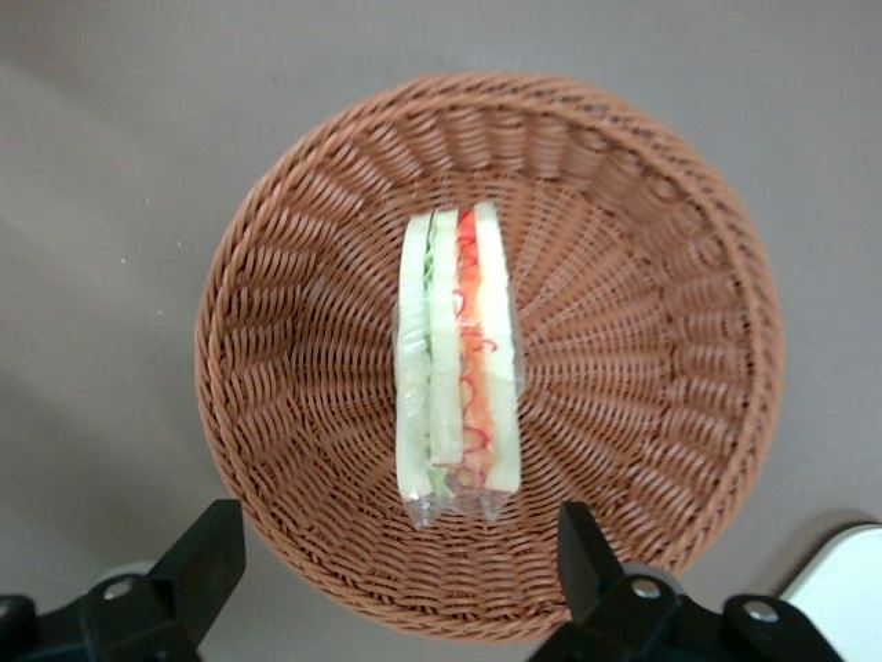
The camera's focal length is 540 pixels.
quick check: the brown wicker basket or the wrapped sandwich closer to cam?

wrapped sandwich

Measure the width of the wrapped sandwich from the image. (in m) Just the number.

0.048

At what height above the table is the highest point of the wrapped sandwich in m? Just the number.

0.134

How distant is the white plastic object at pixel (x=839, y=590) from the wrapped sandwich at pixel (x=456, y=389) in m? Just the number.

0.310

